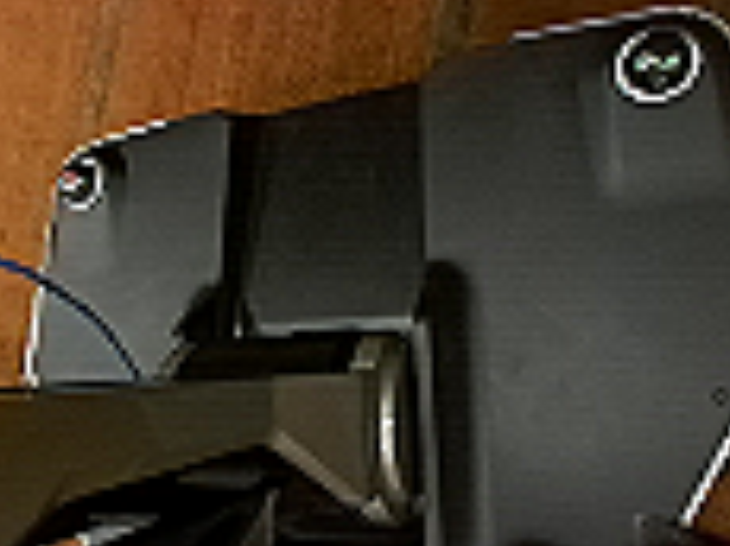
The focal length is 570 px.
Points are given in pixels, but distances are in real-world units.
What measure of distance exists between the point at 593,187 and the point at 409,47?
17.86 inches

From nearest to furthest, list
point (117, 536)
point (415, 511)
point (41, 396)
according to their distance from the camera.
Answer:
point (117, 536), point (41, 396), point (415, 511)

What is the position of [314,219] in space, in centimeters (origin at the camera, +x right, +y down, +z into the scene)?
(-4.6, -4.9, 52.0)

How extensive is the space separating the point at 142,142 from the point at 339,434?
1.369 ft

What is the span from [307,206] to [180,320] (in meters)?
0.152

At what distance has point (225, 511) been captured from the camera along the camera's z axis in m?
0.111

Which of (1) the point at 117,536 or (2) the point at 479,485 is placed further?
(2) the point at 479,485

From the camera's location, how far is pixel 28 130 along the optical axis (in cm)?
100.5

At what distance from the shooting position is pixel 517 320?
39.8 centimetres

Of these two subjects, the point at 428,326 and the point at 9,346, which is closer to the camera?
the point at 428,326

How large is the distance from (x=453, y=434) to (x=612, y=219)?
0.184m

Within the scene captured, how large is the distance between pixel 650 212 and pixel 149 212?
0.436 metres

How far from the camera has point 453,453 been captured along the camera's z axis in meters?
0.366

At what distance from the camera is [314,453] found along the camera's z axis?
279 mm

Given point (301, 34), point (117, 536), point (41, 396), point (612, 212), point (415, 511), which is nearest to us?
point (117, 536)

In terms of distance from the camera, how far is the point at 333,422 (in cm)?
29.6

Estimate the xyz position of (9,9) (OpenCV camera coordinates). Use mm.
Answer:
(-654, -487, 1062)

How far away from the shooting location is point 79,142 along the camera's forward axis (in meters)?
0.960

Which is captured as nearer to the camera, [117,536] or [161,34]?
[117,536]

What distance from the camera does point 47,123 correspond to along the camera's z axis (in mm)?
990

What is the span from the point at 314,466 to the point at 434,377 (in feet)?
0.400

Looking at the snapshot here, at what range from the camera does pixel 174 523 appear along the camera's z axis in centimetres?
10.7

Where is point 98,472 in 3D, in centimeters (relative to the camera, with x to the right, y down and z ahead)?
(-8.0, 6.0, 17.2)
